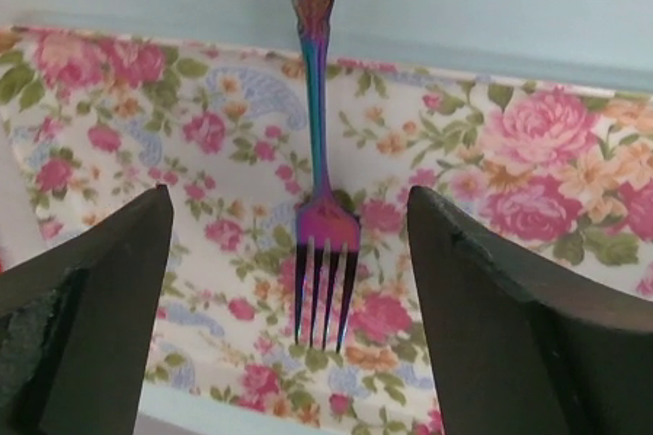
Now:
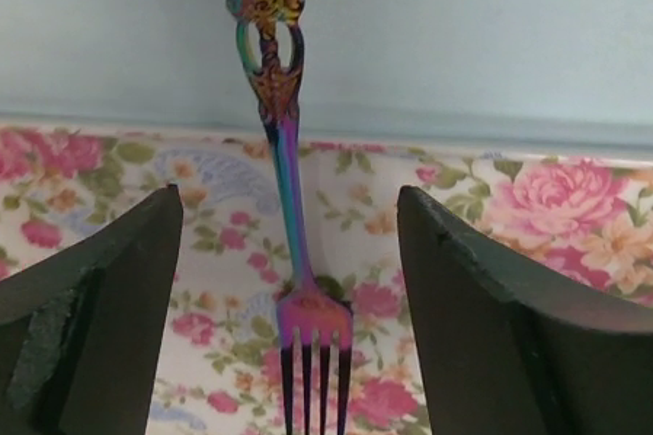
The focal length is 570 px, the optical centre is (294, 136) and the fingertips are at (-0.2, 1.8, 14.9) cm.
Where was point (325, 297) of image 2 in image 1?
[338, 210]
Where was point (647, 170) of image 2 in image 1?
[616, 106]
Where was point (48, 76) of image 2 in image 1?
out of view
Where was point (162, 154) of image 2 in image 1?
[213, 71]
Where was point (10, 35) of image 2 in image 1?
out of view
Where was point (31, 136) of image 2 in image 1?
[107, 48]
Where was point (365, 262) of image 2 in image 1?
[375, 179]
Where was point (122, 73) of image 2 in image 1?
out of view
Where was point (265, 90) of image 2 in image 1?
[304, 10]
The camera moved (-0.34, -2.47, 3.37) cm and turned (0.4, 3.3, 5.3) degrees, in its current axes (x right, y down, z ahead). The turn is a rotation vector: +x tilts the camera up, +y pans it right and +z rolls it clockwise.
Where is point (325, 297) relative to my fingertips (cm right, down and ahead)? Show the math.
Same point in image 1: (338, 210)
Lens distortion: small
Corrected for the turn = (338, 210) rotated by (-0.4, -3.3, -5.3) degrees = (312, 211)
Parallax in y = 211 - 297 = -86 px
Pixels from centre = 211 - 136 = 75 px
Depth = (focal length * move down - pixels from centre * move ahead) / parallax = (570 * (-2.47) - 75 * 3.37) / (-86) = (-1407.9 - 252.75) / (-86) = -1660.65 / (-86) = 19.3 cm
Right of the camera = (x - centre x) * depth / focal length = (325 - 294) * 19.3 / 570 = 1.0 cm
Down from the camera = (y - centre y) * depth / focal length = (297 - 136) * 19.3 / 570 = 5.5 cm
Offset = (right, down, depth) - fingertips = (1.0, 5.5, 19.3) - (-0.2, 1.8, 14.9) = (1.2, 3.7, 4.4) cm
Between the fingers? no
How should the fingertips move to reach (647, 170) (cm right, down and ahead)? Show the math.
Same point in image 1: (616, 106)
Lens distortion: small
Corrected for the turn = (616, 106) rotated by (-0.4, -3.3, -5.3) degrees = (570, 84)
Parallax in y = 84 - 170 = -86 px
Pixels from centre = 84 - 136 = -52 px
Depth = (focal length * move down - pixels from centre * move ahead) / parallax = (570 * (-2.47) - (-52) * 3.37) / (-86) = (-1407.9 - (-175.24)) / (-86) = -1232.66 / (-86) = 14.3 cm
Right of the camera = (x - centre x) * depth / focal length = (647 - 294) * 14.3 / 570 = 8.9 cm
Down from the camera = (y - centre y) * depth / focal length = (170 - 136) * 14.3 / 570 = 0.9 cm
Offset = (right, down, depth) - fingertips = (8.9, 0.9, 14.3) - (-0.2, 1.8, 14.9) = (9.1, -0.9, -0.6) cm
Between the fingers? no
